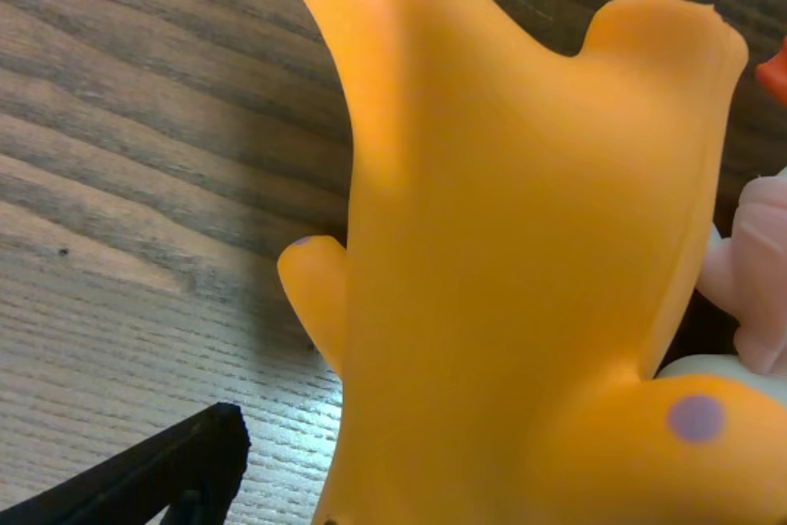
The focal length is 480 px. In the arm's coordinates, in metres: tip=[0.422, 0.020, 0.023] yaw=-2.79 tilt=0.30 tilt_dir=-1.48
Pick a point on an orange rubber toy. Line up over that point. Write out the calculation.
Orange rubber toy: pixel (490, 314)
Where the gripper would land: (457, 431)
Error right in the image ≈ 0.003 m
Error up in the image ≈ 0.030 m
Image right, in the arm's axes = (cos(yaw), sin(yaw)) = (cos(-2.79), sin(-2.79)) = (-0.939, -0.344)
Image up, in the arm's axes = (-sin(yaw), cos(yaw)) = (0.344, -0.939)
Move = error right × image right + error up × image up = 0.003 × (-0.939, -0.344) + 0.030 × (0.344, -0.939) = (0.008, -0.029) m
Target = tip + move = (0.422, 0.020) + (0.008, -0.029) = (0.430, -0.009) m
Length of the move = √(0.008² + (-0.029)²) = 0.030 m
Already lined up (within 0.02 m)? 0.030 ≥ 0.02, so no
